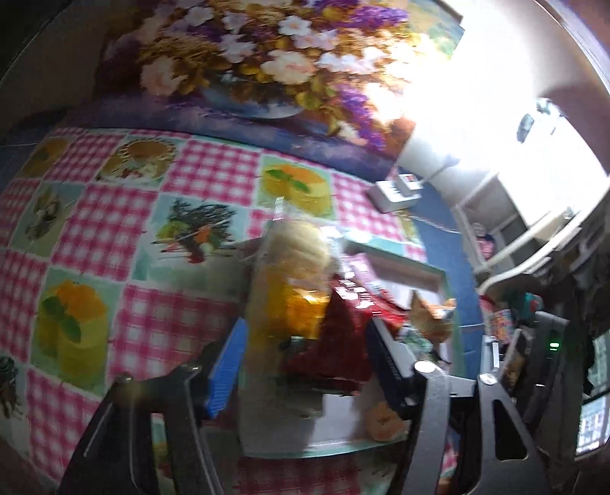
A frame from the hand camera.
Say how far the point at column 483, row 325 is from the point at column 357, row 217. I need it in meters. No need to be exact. 0.35 meters
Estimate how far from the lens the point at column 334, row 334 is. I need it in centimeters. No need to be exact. 16 centimeters
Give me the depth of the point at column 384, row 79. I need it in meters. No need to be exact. 0.28 meters
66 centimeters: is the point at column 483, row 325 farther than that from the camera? no
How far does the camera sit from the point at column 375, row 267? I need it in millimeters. 314 millimeters
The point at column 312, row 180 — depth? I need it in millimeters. 357 millimeters
